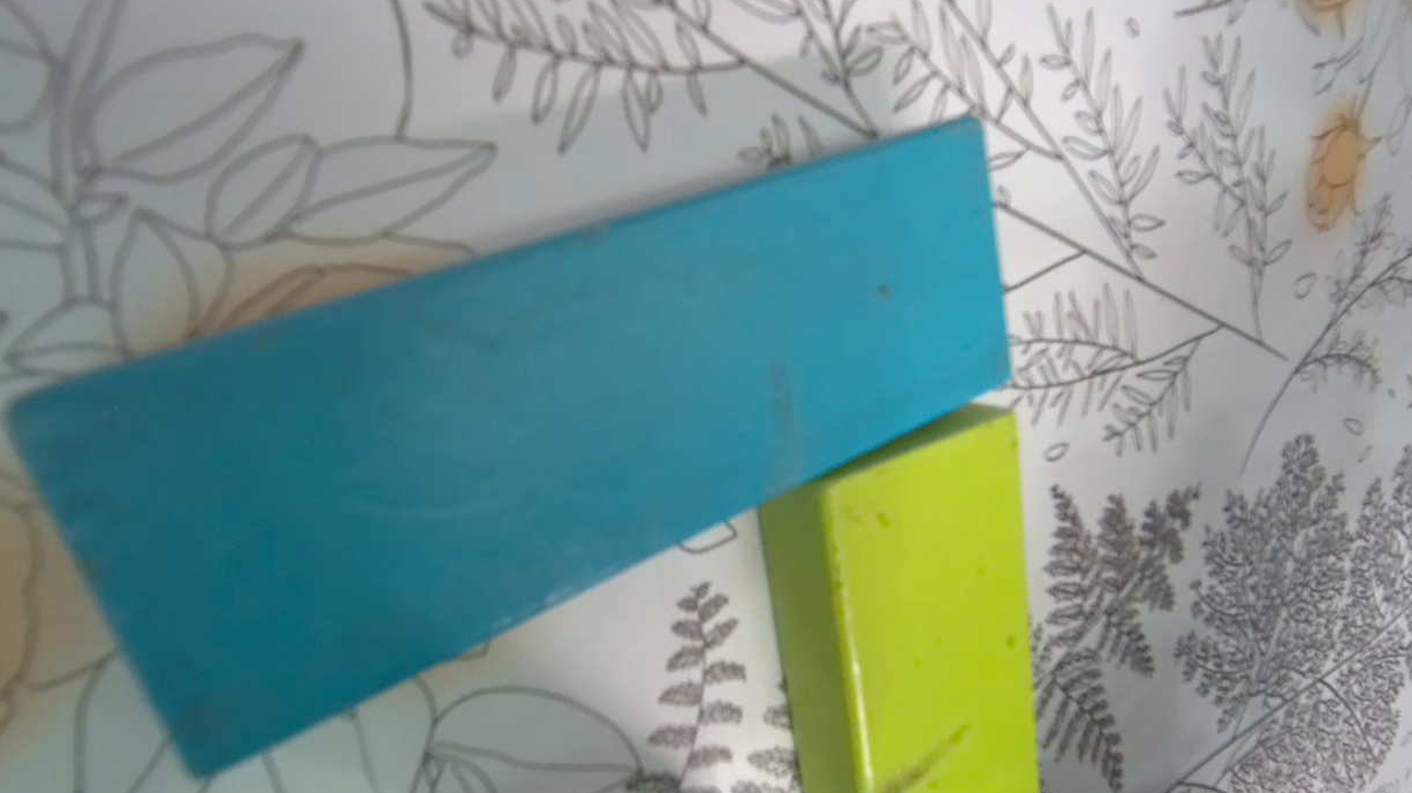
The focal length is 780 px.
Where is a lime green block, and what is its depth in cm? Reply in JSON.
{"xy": [894, 541], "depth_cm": 8.7}
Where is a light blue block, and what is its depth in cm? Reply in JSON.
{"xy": [333, 489], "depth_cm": 5.9}
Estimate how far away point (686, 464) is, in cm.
7.3
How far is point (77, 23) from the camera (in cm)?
5.9
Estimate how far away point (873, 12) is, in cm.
9.2
